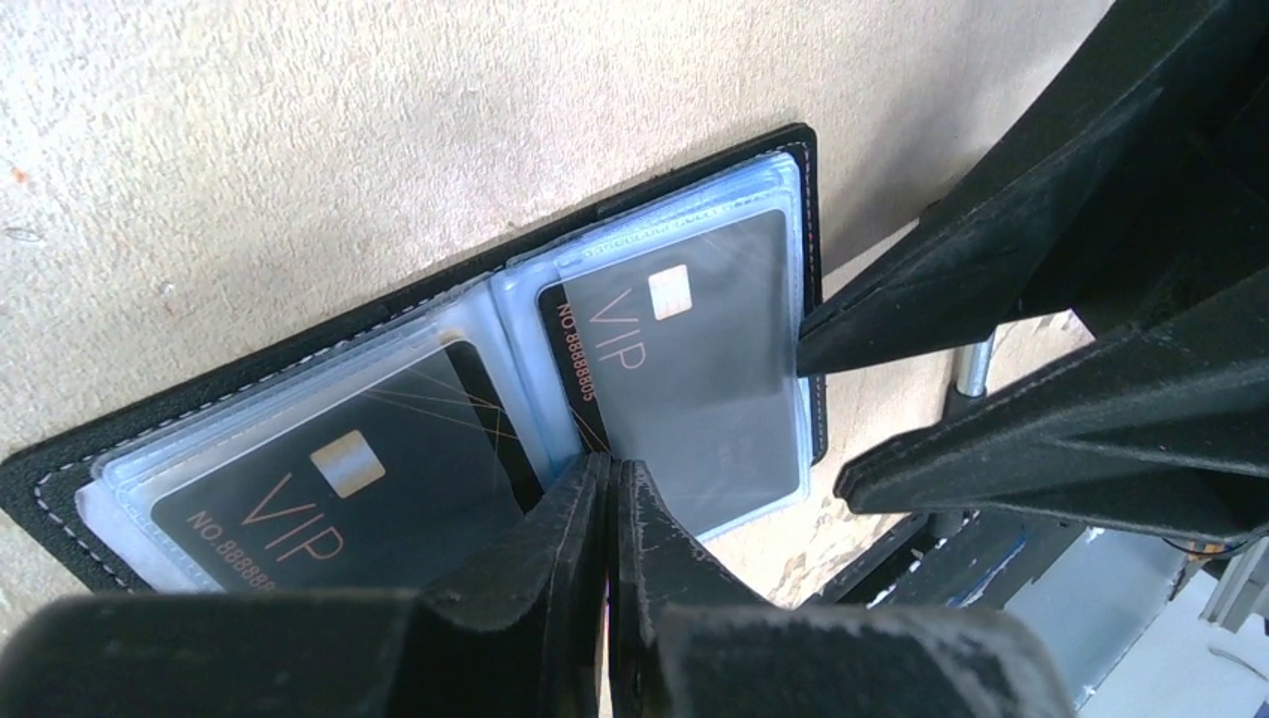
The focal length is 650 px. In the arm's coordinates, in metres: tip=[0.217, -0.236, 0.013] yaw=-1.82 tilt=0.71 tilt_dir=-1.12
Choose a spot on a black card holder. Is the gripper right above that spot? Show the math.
Black card holder: at (45, 471)
Spot straight below the gripper: (595, 456)
Offset right in the image ≈ -0.092 m
Offset up in the image ≈ 0.030 m (measured in the arm's xy plane; from this camera angle, the point appears below the landing spot)
Image right, in the arm's axes = (cos(yaw), sin(yaw)) = (cos(-1.82), sin(-1.82)) = (-0.247, -0.969)
Image up, in the arm's axes = (-sin(yaw), cos(yaw)) = (0.969, -0.247)
Move = offset right * image right + offset up * image up = -0.092 * (-0.247, -0.969) + 0.030 * (0.969, -0.247) = (0.052, 0.082) m
New position = tip + move = (0.217, -0.236) + (0.052, 0.082) = (0.269, -0.154) m
Distance to move = sqrt(0.052^2 + 0.082^2) = 0.097 m
Lined up (within 0.02 m)? 0.097 >= 0.02, so no
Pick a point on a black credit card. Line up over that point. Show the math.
Black credit card: at (358, 504)
Spot straight below the gripper: (595, 456)
Offset right in the image ≈ -0.054 m
Offset up in the image ≈ 0.012 m (measured in the arm's xy plane; from this camera angle, the point appears below the landing spot)
Image right, in the arm's axes = (cos(yaw), sin(yaw)) = (cos(-1.82), sin(-1.82)) = (-0.247, -0.969)
Image up, in the arm's axes = (-sin(yaw), cos(yaw)) = (0.969, -0.247)
Move = offset right * image right + offset up * image up = -0.054 * (-0.247, -0.969) + 0.012 * (0.969, -0.247) = (0.025, 0.049) m
New position = tip + move = (0.217, -0.236) + (0.025, 0.049) = (0.242, -0.187) m
Distance to move = sqrt(0.025^2 + 0.049^2) = 0.055 m
Lined up before moving (within 0.02 m)? 0.055 >= 0.02, so no
